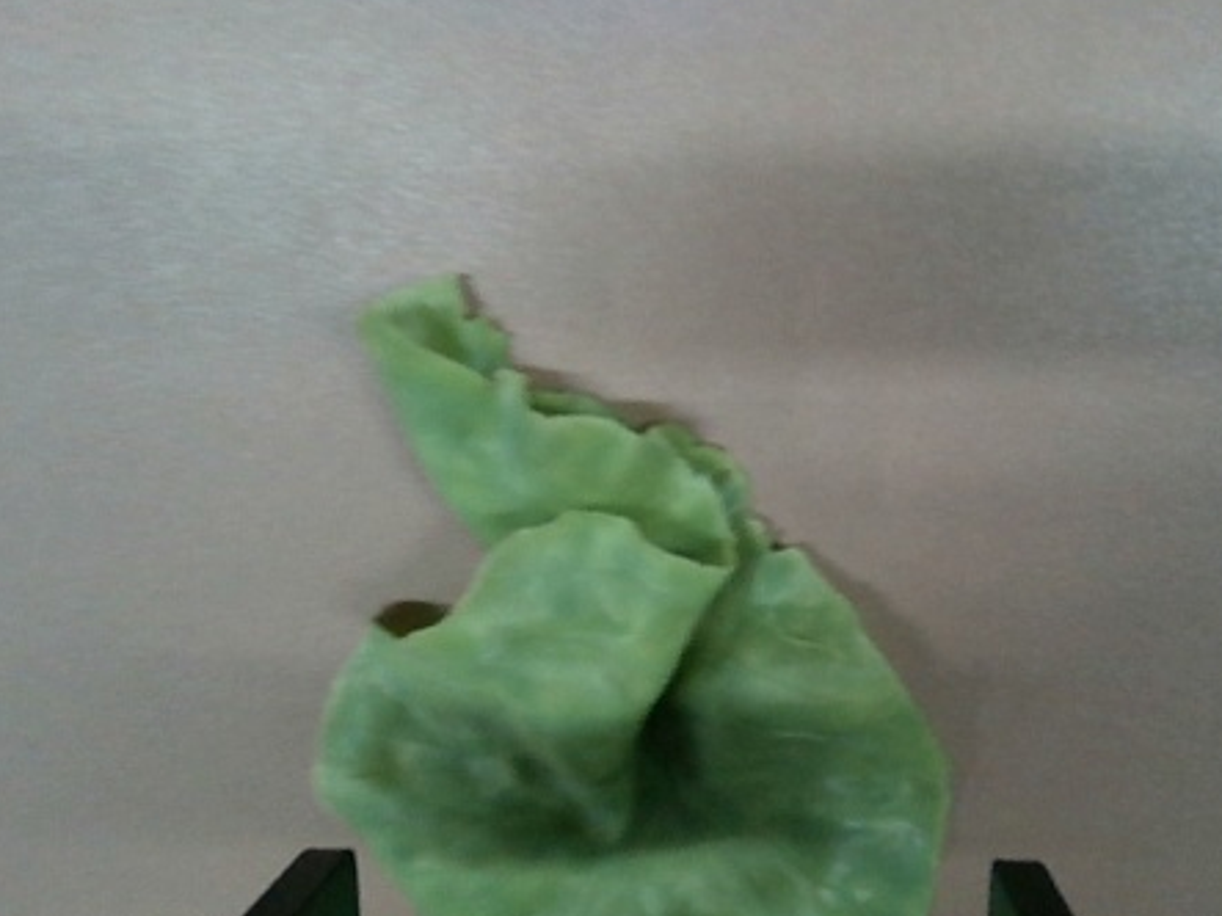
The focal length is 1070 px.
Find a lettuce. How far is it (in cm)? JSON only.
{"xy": [652, 782], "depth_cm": 18.8}
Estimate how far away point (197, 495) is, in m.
0.178
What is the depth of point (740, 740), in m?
0.183
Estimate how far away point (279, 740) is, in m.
0.190
